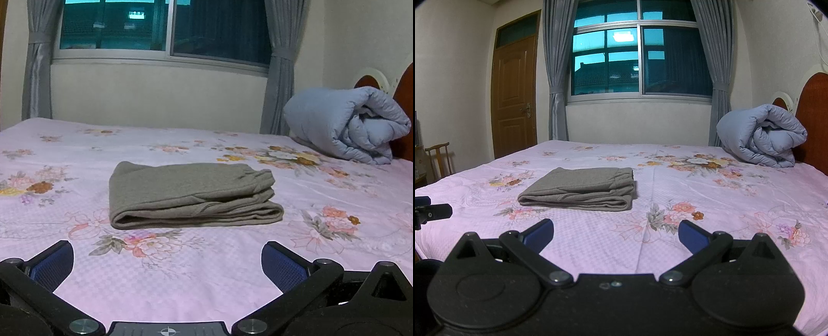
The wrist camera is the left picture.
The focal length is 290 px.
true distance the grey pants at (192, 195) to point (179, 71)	165.8 cm
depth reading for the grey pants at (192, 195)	44.2 cm
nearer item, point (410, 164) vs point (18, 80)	point (410, 164)
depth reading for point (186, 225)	43.5 cm
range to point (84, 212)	42.8 cm
